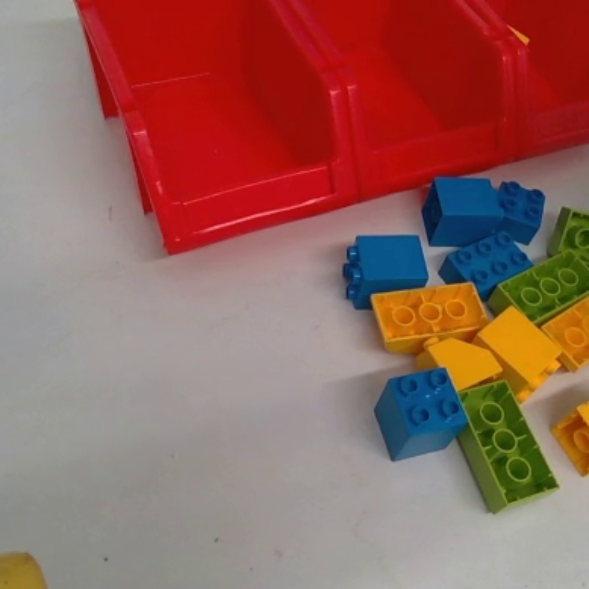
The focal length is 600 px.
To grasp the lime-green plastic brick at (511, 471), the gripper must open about 4 cm.
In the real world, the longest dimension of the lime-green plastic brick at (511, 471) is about 6 cm.
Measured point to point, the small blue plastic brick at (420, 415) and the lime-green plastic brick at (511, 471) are 6 cm apart.
